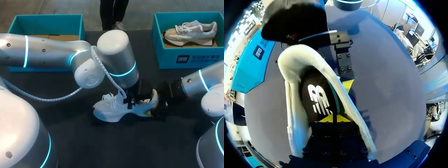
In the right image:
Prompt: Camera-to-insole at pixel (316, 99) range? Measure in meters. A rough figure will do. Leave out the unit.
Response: 0.10

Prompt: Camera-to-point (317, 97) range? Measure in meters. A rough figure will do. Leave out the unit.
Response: 0.10

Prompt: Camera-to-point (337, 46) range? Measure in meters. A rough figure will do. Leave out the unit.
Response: 0.09

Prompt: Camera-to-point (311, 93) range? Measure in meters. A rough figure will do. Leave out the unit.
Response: 0.10

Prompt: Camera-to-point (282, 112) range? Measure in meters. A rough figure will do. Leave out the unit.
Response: 0.15

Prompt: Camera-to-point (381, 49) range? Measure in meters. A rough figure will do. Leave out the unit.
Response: 0.19

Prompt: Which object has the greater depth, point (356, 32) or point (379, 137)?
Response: point (356, 32)

